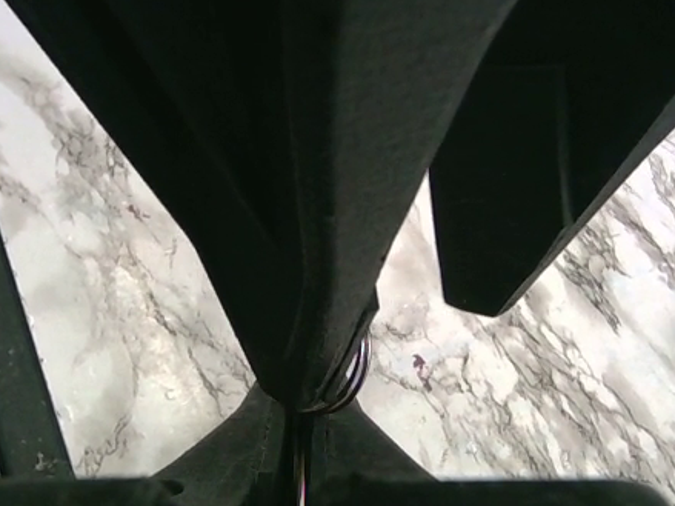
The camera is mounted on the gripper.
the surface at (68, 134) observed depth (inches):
15.2
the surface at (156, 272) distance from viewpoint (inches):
14.1
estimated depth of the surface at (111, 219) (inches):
14.4
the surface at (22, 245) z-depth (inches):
13.4
